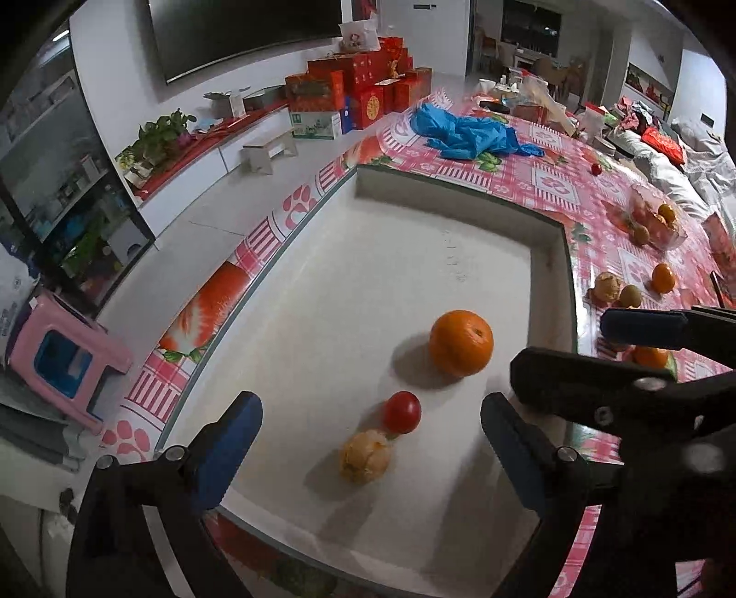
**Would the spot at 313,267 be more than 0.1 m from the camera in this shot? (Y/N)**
Y

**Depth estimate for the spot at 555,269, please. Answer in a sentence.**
The depth is 0.207 m.

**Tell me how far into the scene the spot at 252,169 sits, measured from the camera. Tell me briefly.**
Approximately 1.384 m.

